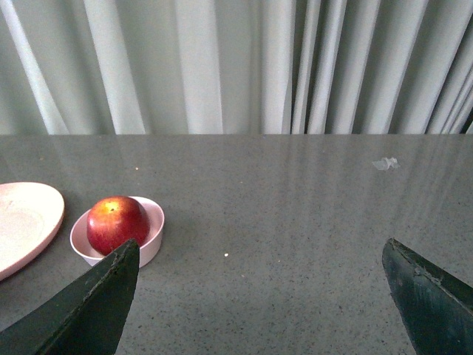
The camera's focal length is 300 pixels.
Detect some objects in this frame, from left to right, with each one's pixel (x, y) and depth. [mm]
pink plate: [32, 214]; 465 mm
white curtain: [67, 66]; 644 mm
pink bowl: [79, 242]; 373 mm
red apple: [114, 220]; 353 mm

